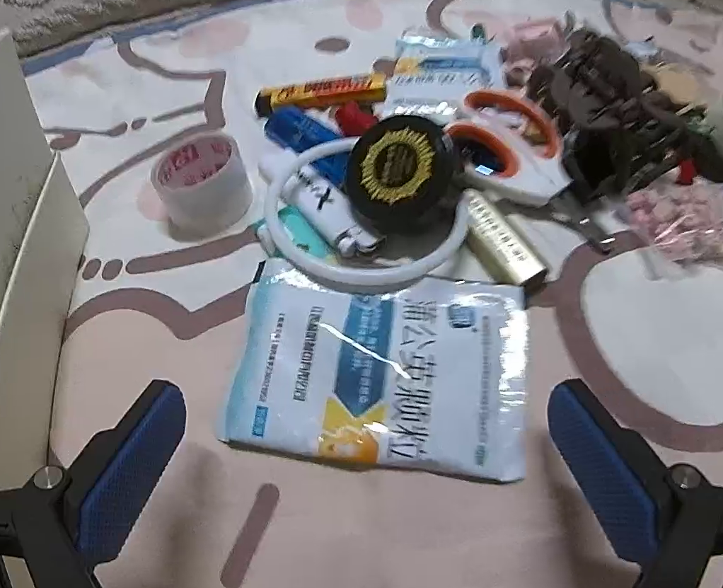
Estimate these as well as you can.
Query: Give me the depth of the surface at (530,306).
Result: 0.153 m
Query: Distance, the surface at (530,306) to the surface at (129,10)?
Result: 0.529 m
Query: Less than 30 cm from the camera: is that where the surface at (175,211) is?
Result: Yes
